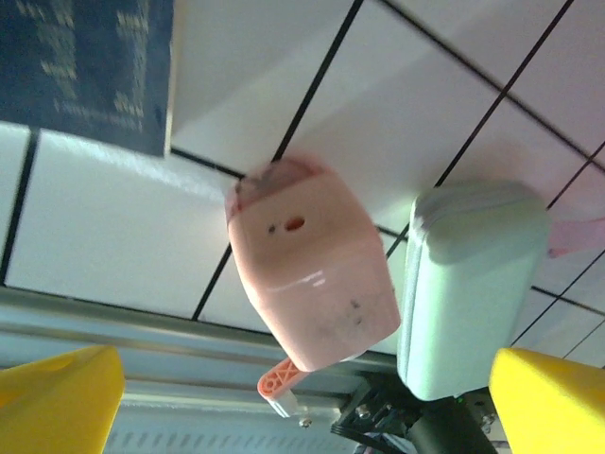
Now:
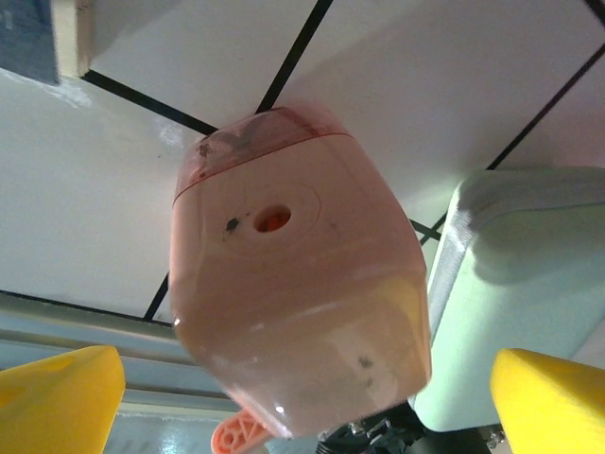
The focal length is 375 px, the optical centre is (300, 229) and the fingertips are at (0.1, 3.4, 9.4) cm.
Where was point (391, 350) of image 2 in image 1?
[369, 297]
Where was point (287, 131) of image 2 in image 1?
[294, 173]
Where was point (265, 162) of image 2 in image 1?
[283, 192]
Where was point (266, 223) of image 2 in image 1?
[291, 226]
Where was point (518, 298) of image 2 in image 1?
[461, 273]
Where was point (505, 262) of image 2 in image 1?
[446, 247]
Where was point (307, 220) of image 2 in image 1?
[314, 222]
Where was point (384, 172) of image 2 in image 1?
[359, 193]
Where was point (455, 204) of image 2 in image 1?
[413, 213]
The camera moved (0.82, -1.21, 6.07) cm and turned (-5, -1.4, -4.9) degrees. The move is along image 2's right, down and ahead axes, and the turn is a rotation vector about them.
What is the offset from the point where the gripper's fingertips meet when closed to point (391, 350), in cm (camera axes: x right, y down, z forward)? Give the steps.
Match in image 1: (369, 297)
Lens distortion: small
With the camera's turn undone = (369, 297) rotated by (5, 1.4, 4.9) degrees = (373, 270)
Shift in y = 270 - 350 = -80 px
Pixels from centre = 270 - 229 = 41 px
Depth = (focal length * move down - pixels from centre * move ahead) / shift = (375 * (-1.21) - 41 * 6.07) / (-80) = (-453.75 - 248.87) / (-80) = -702.62 / (-80) = 8.8 cm
Right of the camera = (x - centre x) * depth / focal length = (391 - 300) * 8.8 / 375 = 2.1 cm
Down from the camera = (y - centre y) * depth / focal length = (350 - 229) * 8.8 / 375 = 2.8 cm
From the fingertips = (right, down, depth) - fingertips = (2.1, 2.8, 8.8) - (0.1, 3.4, 9.4) = (2.0, -0.6, -0.6) cm
Would the fingertips close on that exact spot? maybe
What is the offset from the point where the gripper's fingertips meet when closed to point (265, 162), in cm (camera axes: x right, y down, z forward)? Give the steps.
Match in image 1: (283, 192)
Lens distortion: small
With the camera's turn undone = (283, 192) rotated by (5, 1.4, 4.9) degrees = (297, 158)
Shift in x = 297 - 265 = 32 px
Pixels from centre = 297 - 300 = -3 px
Depth = (focal length * move right - pixels from centre * move ahead) / shift = (375 * 0.82 - (-3) * 6.07) / 32 = (307.5 - (-18.21)) / 32 = 325.71 / 32 = 10.2 cm
Right of the camera = (x - centre x) * depth / focal length = (265 - 300) * 10.2 / 375 = -1.0 cm
Down from the camera = (y - centre y) * depth / focal length = (162 - 229) * 10.2 / 375 = -1.8 cm
From the fingertips = (right, down, depth) - fingertips = (-1.0, -1.8, 10.2) - (0.1, 3.4, 9.4) = (-1.1, -5.2, 0.8) cm
Would the fingertips close on that exact spot? no
